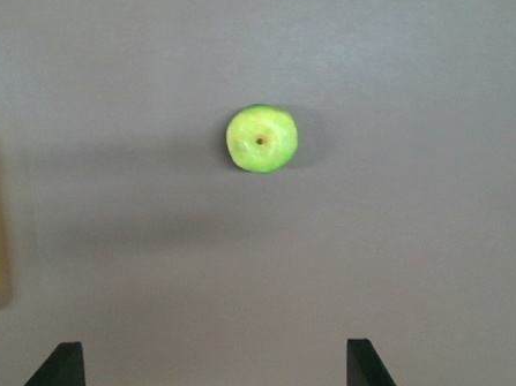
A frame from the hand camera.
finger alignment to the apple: right 3 cm, up 8 cm
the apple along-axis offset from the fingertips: 33 cm
